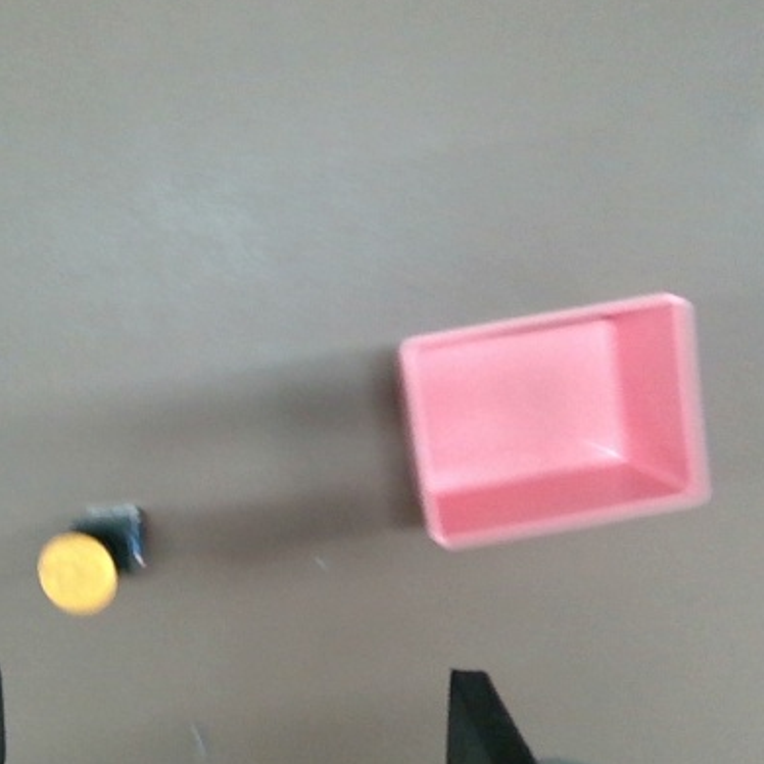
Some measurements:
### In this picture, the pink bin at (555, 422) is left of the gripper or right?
Confirmed: right.

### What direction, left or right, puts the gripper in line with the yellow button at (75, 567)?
Left, as far as I can tell.

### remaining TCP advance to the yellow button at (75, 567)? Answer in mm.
Around 208 mm to go.

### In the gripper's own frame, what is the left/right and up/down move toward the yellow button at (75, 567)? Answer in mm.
Move 90 mm to the left and 40 mm down.

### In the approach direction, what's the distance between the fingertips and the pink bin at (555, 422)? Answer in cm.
29.5 cm.

